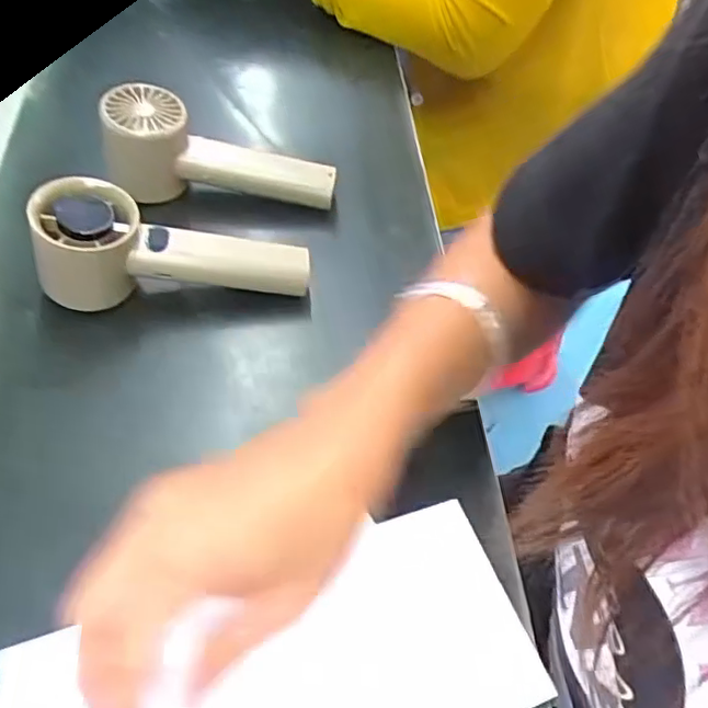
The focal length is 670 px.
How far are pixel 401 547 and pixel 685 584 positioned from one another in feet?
0.501

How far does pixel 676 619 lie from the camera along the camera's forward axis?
0.675ft

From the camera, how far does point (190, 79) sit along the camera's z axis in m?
0.604

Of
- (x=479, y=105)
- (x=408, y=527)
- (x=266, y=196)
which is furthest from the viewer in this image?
(x=479, y=105)

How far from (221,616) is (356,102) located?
55.3 centimetres

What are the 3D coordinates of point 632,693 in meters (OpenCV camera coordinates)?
(0.090, 0.109, 0.214)

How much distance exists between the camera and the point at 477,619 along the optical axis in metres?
0.319

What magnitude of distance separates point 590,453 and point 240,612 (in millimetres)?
130

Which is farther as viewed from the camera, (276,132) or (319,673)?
(276,132)

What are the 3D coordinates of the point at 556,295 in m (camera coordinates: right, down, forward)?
(0.102, -0.029, 0.334)

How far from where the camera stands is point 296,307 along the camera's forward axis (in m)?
0.421

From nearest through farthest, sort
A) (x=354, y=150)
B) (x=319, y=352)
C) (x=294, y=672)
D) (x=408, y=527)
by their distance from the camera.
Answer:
(x=294, y=672) < (x=408, y=527) < (x=319, y=352) < (x=354, y=150)

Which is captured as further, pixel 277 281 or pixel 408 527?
pixel 277 281

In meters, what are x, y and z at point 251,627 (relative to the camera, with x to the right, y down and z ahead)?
(-0.035, 0.095, 0.230)

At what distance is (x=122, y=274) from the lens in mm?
390

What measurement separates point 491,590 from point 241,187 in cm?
30.6

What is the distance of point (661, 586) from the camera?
0.692ft

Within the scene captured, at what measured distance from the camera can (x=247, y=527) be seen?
23.0 centimetres

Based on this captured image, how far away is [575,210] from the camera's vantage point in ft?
0.980

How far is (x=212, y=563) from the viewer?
0.221 meters

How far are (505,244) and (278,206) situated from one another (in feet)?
0.630

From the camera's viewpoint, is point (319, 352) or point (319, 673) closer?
point (319, 673)

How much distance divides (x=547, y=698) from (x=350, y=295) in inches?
11.00
